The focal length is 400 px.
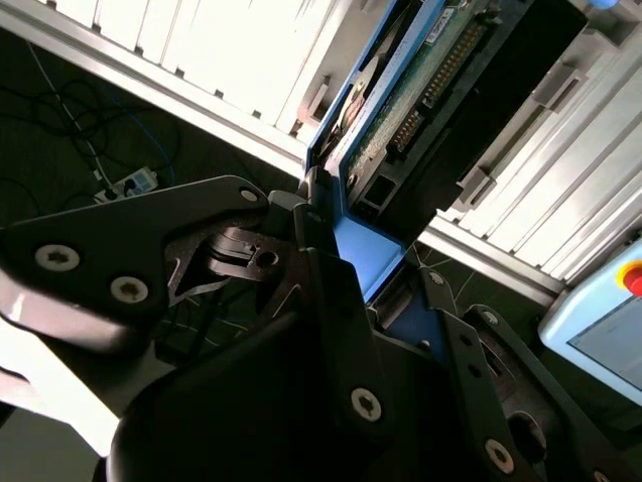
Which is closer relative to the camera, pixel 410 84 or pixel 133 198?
pixel 133 198

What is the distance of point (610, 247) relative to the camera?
0.443 metres

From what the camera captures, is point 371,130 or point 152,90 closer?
point 371,130

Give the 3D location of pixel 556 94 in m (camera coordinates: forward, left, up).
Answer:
(0.338, -0.202, 0.126)

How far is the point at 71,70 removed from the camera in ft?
3.849

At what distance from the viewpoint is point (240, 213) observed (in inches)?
4.00

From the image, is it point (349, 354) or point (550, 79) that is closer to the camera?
point (349, 354)

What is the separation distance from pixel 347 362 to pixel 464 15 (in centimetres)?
10.2

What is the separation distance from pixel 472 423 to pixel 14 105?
5.202ft

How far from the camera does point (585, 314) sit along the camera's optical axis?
0.451m

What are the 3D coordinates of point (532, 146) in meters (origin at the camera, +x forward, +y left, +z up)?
(0.393, -0.210, 0.094)

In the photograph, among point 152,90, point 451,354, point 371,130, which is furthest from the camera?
point 152,90

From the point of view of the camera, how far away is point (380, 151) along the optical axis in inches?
5.15

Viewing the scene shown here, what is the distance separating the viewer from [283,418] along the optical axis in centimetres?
6.4

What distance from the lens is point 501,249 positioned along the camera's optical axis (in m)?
0.455

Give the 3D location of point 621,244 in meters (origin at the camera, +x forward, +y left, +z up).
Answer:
(0.439, -0.333, -0.004)

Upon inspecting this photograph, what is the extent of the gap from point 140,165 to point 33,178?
0.384 meters

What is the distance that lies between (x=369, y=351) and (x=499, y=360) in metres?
0.056

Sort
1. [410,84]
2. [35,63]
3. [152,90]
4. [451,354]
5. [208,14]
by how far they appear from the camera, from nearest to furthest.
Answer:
1. [451,354]
2. [410,84]
3. [208,14]
4. [152,90]
5. [35,63]

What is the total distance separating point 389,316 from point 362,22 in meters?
0.298

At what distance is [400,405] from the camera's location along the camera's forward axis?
0.256ft

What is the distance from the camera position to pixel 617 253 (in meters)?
0.427

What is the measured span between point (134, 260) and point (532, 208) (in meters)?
0.442
